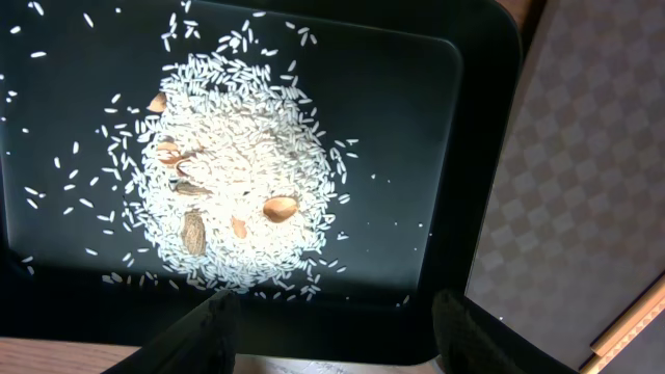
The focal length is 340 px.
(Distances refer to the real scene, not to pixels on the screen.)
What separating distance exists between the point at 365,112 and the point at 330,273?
0.329ft

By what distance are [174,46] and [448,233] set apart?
182 mm

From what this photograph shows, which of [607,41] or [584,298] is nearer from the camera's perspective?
[607,41]

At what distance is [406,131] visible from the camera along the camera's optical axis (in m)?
0.19

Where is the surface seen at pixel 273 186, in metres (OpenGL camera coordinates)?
(-0.034, 0.001, -0.190)

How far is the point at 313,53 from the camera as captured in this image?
0.18 m

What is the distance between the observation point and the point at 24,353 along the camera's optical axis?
215 millimetres

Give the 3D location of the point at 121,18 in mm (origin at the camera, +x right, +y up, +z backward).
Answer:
(-110, 87, -171)

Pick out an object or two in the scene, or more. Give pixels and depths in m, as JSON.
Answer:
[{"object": "black tray", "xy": [417, 124], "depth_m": 0.193}]

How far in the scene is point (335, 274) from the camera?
0.21 metres

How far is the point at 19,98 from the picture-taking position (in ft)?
0.58

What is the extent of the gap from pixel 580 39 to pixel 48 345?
14.65 inches

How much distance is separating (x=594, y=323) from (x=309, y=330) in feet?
0.66

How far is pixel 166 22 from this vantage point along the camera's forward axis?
0.17m

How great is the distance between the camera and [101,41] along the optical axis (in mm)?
173

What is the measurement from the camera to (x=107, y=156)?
186mm

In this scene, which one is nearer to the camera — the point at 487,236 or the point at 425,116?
the point at 425,116
